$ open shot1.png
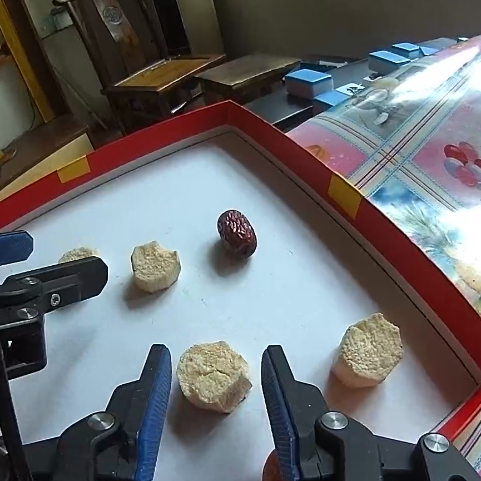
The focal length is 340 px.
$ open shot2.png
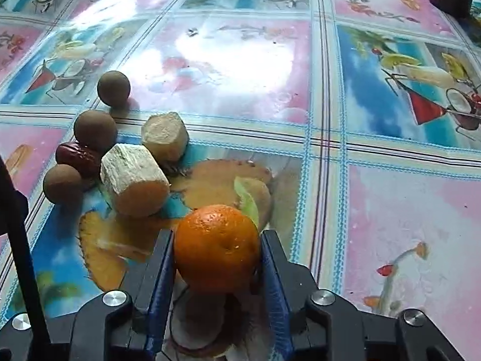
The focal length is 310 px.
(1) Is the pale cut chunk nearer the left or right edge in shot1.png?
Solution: Right
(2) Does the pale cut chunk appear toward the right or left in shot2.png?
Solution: Left
